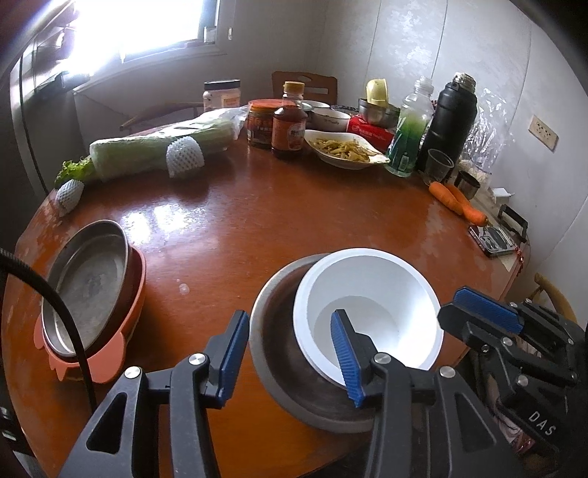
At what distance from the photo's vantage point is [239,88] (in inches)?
17.39

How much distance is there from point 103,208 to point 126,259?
0.763 ft

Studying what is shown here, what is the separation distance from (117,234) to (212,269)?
107mm

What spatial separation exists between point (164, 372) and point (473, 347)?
0.491 feet

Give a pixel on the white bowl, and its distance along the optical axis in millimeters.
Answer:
(367, 309), 179 millimeters

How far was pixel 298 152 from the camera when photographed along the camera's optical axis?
0.397 meters

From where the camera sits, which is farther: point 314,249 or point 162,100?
point 162,100

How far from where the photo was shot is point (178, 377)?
0.065 metres

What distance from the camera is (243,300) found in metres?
0.207

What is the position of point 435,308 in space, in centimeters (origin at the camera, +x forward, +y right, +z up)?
(13.8, 10.6, -3.8)

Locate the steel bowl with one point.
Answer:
(279,353)

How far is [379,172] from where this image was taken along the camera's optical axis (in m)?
0.424

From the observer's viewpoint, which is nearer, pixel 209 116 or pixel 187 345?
pixel 187 345

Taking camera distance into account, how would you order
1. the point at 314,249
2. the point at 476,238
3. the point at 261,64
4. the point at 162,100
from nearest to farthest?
1. the point at 314,249
2. the point at 476,238
3. the point at 162,100
4. the point at 261,64

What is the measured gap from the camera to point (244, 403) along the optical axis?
147 millimetres

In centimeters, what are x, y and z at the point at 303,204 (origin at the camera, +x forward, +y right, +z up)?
(31.5, 1.7, 7.4)

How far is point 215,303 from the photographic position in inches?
7.91

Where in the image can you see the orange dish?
[121, 338]

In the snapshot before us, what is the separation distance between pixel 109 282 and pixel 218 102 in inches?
19.17

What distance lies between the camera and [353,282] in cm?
17.9
